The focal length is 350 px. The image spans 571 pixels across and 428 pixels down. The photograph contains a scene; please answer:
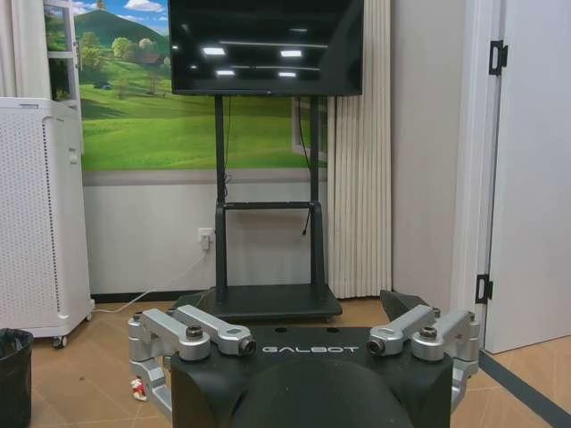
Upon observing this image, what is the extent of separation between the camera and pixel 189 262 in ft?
6.775

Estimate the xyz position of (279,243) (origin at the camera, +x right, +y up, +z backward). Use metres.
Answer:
(-0.010, -0.159, -2.113)

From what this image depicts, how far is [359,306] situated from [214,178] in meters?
1.102

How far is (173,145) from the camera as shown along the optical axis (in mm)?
1964

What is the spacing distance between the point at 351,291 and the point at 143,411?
126.7cm

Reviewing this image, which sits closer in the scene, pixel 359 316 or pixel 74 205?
pixel 74 205

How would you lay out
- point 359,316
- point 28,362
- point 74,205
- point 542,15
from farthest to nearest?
point 359,316
point 74,205
point 542,15
point 28,362

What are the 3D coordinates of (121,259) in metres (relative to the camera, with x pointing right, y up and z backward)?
(-0.928, -0.246, -2.019)

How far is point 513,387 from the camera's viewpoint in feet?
4.133

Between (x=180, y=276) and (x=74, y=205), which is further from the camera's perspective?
(x=180, y=276)

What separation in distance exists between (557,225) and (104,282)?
2.310m

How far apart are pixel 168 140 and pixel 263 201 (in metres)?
0.642

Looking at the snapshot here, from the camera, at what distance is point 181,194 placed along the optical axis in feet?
6.586

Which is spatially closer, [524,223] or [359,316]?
[524,223]

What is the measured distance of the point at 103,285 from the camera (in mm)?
2028

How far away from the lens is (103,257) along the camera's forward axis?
200.7 cm

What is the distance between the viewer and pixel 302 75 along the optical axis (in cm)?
175.0

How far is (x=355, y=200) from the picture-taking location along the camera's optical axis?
1977mm

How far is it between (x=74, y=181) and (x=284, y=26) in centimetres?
125.3

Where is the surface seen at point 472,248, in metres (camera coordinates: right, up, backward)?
(0.784, -0.126, -1.423)

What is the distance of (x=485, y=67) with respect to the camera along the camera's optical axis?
1.348m

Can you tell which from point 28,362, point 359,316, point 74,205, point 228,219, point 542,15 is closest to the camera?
point 28,362

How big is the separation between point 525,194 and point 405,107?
2.402 feet
